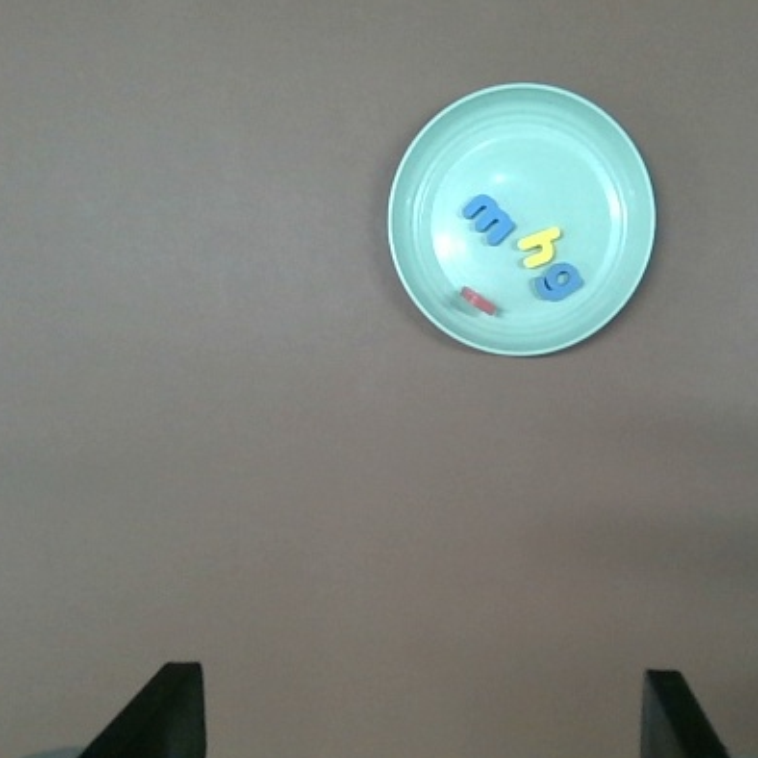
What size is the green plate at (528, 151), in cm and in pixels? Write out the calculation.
Actual size ≈ 19.9 cm
Edges: (426, 314), (616, 124)
Size in pixels = √((616 - 426)² + (314 - 124)²) = 269 px
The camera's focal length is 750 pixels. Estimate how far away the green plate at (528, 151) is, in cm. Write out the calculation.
Depth = focal length · actual size / size in pixels = 750 · 19.9 / 269 = 55.5 cm
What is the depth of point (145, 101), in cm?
58.0
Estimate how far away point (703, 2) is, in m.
0.56
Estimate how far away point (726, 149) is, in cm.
57.0
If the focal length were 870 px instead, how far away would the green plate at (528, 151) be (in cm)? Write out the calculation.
Depth = focal length · actual size / size in pixels = 870 · 19.9 / 269 = 64.4 cm
